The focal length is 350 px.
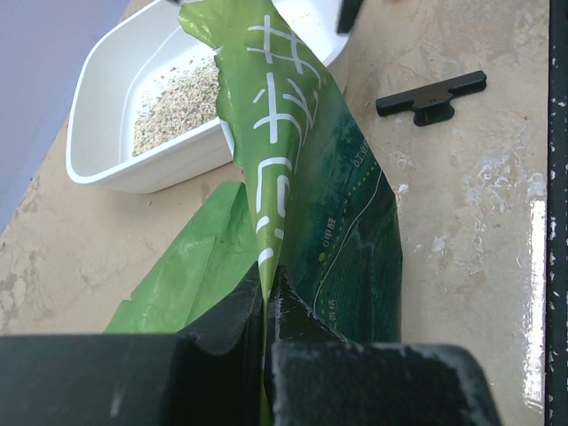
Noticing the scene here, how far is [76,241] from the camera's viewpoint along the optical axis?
1.505ft

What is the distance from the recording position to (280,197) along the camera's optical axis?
0.12 m

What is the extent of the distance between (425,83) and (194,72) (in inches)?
12.64

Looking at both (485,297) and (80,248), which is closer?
(485,297)

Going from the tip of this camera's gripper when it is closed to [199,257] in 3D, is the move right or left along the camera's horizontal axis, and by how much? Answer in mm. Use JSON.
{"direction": "left", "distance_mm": 37}

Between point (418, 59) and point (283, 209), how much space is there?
32.2 cm

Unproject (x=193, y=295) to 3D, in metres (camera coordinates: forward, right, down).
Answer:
(0.161, -0.045, 0.037)

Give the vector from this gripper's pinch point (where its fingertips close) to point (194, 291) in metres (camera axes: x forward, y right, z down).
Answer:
(0.014, -0.036, 0.011)

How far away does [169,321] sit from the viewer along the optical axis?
0.507 ft

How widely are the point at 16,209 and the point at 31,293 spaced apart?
0.18 m

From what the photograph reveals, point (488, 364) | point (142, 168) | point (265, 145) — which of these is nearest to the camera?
point (265, 145)

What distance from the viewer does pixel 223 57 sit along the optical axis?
168 mm

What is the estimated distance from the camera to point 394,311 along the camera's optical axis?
0.22 metres

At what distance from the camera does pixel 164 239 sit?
0.40 meters

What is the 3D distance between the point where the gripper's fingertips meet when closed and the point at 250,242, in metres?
0.03

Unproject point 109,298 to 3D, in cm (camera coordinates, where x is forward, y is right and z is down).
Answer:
(39.6, -20.7, 9.5)

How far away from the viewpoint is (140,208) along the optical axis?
436 millimetres

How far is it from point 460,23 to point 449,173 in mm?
181

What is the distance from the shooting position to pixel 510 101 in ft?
1.00

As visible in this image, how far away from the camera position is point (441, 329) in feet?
0.84

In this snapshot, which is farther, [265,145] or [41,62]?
[41,62]

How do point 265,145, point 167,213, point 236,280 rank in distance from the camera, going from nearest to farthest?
point 265,145, point 236,280, point 167,213

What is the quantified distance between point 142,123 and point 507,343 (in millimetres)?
501

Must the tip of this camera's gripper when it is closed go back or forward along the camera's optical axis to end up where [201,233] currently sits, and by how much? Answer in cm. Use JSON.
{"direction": "forward", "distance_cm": 3.1}

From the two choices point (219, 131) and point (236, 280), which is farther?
point (219, 131)

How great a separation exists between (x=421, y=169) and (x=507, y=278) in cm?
11.5

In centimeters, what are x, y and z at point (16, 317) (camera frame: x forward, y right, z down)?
(44.5, -35.6, 13.2)
